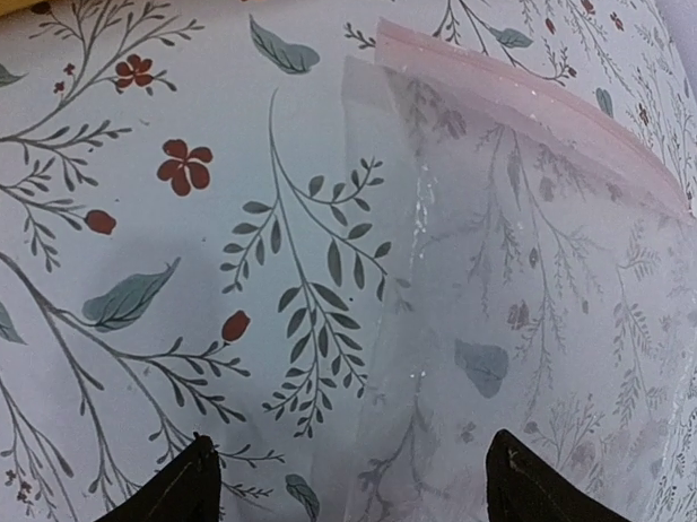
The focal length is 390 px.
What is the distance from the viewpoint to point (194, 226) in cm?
10.2

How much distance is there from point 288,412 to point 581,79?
8.23 inches

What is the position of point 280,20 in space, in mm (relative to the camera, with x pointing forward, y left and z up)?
(111, 23, 81)

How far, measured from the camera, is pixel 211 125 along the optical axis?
0.104 metres

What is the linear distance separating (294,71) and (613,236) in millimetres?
171

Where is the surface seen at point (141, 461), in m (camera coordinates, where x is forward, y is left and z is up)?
(0.093, 0.062, -0.060)

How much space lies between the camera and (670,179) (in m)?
0.200

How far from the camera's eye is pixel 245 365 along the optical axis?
0.106m

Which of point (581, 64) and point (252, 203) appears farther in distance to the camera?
point (581, 64)

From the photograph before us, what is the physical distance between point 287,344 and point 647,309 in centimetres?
20.9

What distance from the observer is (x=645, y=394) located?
0.183 meters

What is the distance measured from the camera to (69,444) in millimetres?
85

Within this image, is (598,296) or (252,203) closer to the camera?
(252,203)

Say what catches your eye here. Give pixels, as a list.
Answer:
- clear zip-top bag (538, 329)

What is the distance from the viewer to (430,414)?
126 millimetres

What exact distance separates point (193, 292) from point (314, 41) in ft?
0.293

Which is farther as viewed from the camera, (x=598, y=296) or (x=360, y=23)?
(x=598, y=296)

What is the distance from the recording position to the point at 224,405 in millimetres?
103
